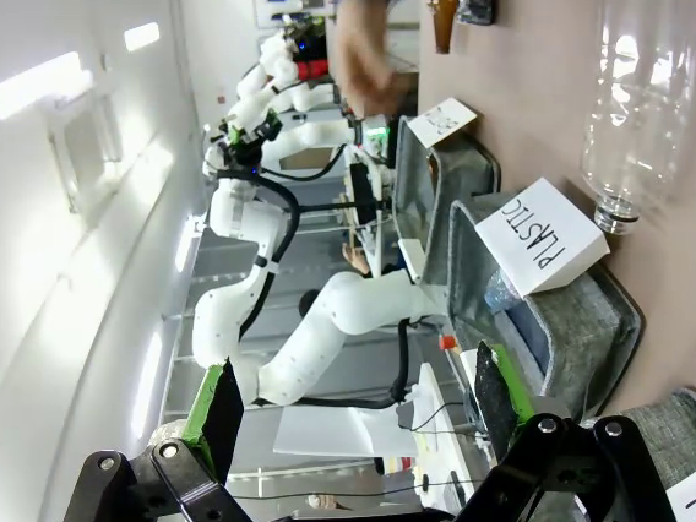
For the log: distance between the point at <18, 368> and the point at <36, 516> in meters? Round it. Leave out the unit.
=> 0.8
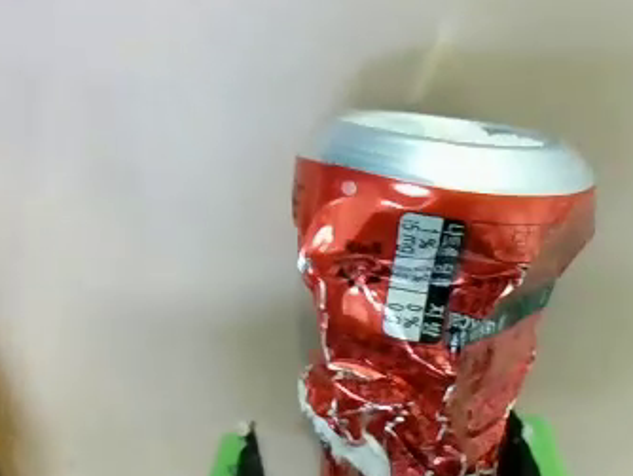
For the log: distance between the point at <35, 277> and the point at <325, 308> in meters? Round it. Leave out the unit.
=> 0.1
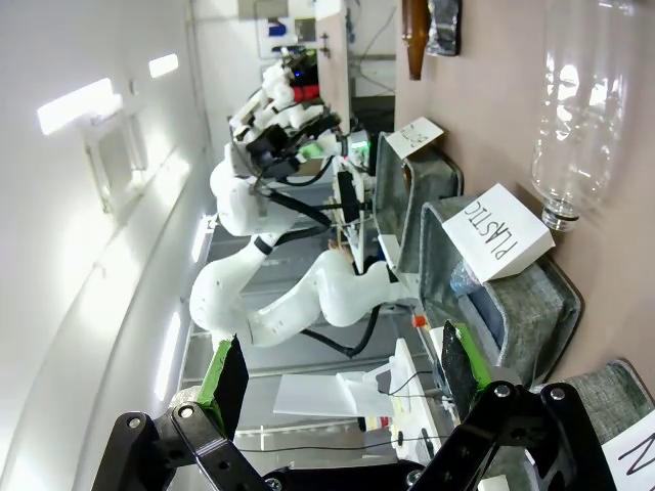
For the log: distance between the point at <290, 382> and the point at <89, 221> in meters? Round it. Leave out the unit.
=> 1.9
